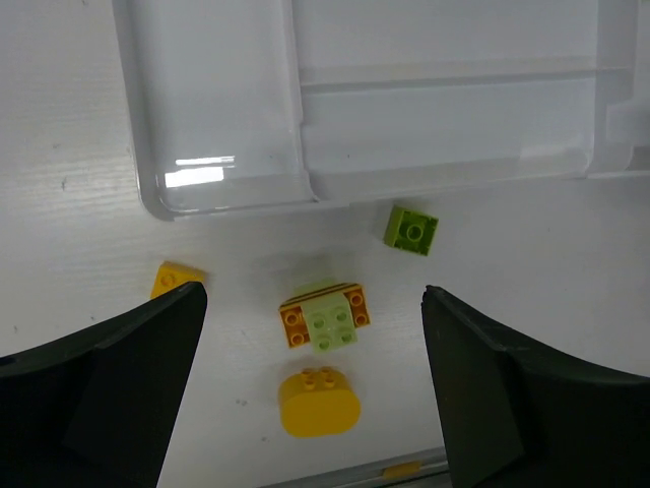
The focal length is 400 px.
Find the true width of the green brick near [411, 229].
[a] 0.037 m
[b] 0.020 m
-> [a] 0.037 m
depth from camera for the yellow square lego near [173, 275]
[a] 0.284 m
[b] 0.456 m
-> [a] 0.284 m
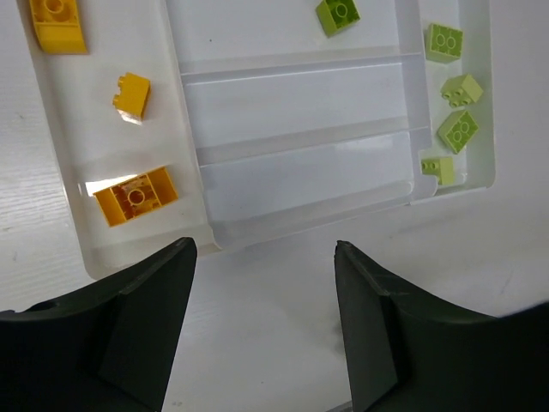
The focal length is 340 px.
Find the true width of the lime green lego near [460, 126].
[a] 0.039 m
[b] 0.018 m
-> [a] 0.039 m
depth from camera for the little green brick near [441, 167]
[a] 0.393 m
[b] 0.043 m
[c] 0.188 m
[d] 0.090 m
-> [a] 0.393 m
